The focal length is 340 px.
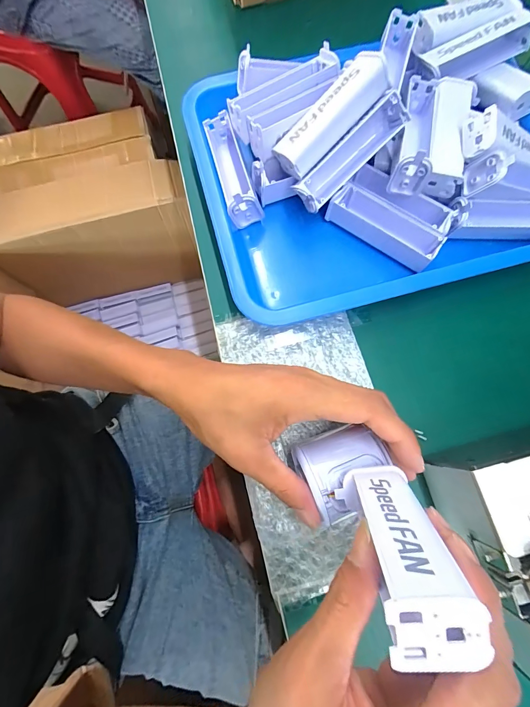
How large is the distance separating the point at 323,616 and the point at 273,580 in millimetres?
116

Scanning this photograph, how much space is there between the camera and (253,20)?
417 mm

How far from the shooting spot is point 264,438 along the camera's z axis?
215mm

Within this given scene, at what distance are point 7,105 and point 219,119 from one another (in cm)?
122.0

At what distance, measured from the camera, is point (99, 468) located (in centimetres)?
39.8

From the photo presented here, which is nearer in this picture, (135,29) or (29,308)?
(29,308)

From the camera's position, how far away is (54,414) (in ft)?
1.230

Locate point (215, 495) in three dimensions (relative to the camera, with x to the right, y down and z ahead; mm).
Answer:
(-88, 254, 609)

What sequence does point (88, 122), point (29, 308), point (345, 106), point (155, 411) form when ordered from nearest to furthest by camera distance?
point (345, 106)
point (29, 308)
point (155, 411)
point (88, 122)

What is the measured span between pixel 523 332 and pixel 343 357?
0.570 ft

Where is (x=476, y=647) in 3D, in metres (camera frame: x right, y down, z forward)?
(0.069, 0.096, 0.111)

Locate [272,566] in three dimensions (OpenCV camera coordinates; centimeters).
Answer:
(0.6, 15.9, 25.4)

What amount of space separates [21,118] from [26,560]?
1.456 meters

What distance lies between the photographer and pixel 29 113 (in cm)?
114.5

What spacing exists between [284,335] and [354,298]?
6.6 centimetres

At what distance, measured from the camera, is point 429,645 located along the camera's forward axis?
4.46 inches

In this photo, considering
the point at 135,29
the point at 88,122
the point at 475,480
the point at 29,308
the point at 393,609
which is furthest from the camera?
the point at 88,122

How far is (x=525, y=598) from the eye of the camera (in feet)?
0.619

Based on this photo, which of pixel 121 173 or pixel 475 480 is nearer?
pixel 475 480

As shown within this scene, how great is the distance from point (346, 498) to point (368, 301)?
15.1cm

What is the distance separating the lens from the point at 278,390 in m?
0.206

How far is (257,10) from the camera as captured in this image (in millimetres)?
411

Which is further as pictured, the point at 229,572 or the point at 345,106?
the point at 229,572
